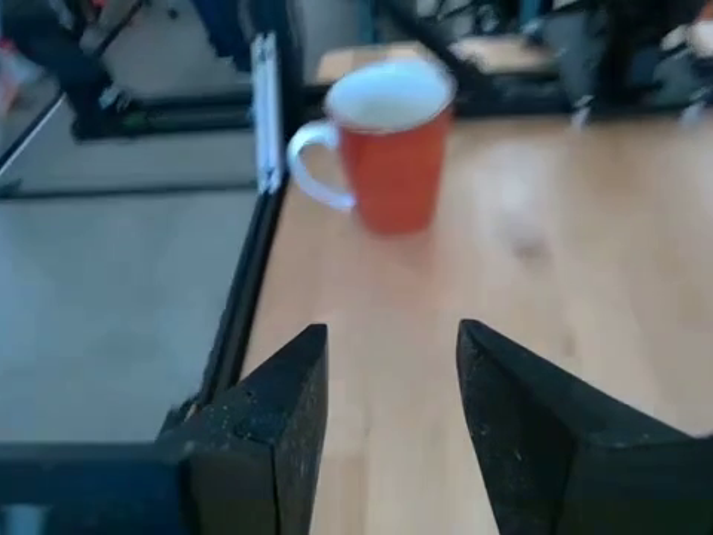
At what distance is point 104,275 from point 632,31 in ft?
5.400

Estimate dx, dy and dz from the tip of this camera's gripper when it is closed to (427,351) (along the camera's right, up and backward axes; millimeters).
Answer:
(43, -42, -240)

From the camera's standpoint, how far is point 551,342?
0.343 metres

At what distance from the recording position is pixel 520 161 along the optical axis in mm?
473

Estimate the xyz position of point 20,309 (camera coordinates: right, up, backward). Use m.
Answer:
(-1.124, -0.141, -1.576)

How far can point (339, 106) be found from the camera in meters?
0.358

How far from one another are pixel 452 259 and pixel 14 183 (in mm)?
2319

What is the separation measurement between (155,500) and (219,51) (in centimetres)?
275.5

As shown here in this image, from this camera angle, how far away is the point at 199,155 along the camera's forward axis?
2.033 m

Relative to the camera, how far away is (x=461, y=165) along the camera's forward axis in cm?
48.0

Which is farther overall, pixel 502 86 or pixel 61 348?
pixel 61 348

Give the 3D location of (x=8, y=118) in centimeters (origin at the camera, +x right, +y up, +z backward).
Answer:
(-181.0, 77.6, -244.5)

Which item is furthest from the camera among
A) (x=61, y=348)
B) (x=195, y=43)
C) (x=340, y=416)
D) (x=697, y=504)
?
(x=195, y=43)

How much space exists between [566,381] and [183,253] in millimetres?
1706

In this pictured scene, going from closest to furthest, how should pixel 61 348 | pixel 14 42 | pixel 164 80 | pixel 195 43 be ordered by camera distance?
pixel 14 42, pixel 61 348, pixel 164 80, pixel 195 43

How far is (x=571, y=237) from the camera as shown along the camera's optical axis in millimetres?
404

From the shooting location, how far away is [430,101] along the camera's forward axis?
350 mm

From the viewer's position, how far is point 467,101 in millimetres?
518

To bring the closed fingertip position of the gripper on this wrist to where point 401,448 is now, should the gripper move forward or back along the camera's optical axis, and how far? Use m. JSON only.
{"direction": "forward", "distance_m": 0.196}

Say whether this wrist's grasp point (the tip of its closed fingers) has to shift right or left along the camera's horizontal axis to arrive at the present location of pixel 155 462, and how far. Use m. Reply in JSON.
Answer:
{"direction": "left", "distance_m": 0.023}

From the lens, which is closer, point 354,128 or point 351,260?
point 354,128

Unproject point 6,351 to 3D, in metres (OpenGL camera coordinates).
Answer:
(-1.089, -0.261, -1.466)

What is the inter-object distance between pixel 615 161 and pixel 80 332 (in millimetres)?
1541

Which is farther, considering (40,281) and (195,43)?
(195,43)

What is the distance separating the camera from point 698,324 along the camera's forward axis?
1.113 feet

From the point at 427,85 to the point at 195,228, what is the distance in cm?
150.9

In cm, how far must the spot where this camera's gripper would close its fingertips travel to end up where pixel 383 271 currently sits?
29.4
